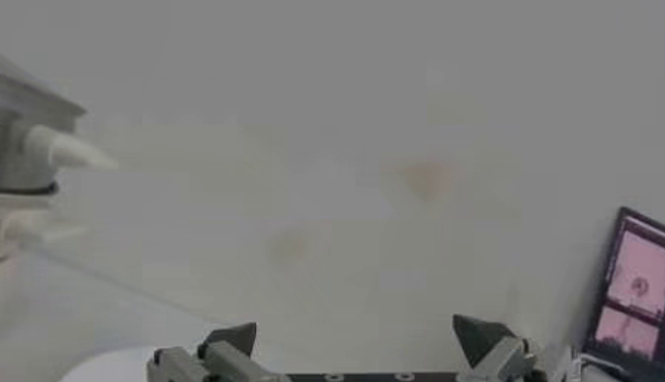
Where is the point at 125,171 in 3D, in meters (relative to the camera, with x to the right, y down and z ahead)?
(-0.284, -0.027, 0.676)

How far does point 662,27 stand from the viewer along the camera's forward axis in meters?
0.794

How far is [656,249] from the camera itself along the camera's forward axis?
792mm

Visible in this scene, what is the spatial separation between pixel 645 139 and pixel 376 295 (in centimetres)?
50.7

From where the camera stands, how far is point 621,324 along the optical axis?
29.96 inches

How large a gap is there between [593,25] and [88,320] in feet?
2.711

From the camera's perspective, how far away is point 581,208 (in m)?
0.778

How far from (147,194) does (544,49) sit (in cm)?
63.0

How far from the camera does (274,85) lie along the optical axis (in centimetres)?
70.5

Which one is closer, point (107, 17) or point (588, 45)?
point (107, 17)

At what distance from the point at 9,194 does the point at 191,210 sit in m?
0.366

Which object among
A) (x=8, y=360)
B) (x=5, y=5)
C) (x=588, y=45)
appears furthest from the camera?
(x=588, y=45)

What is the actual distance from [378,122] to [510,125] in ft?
0.684

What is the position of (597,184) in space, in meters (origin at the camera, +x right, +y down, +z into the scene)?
(0.426, -0.010, 0.782)

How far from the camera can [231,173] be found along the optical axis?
69.6cm

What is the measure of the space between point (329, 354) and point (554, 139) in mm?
480

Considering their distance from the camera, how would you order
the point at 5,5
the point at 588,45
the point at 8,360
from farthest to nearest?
the point at 588,45 > the point at 5,5 > the point at 8,360

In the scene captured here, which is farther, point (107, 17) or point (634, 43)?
point (634, 43)

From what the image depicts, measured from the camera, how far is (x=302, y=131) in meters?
0.710

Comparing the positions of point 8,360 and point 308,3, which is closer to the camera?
point 8,360

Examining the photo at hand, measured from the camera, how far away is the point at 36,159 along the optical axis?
0.336 meters

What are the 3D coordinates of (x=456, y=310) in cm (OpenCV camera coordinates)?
(19.2, 18.4, 74.8)

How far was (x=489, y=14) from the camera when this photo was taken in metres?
0.749
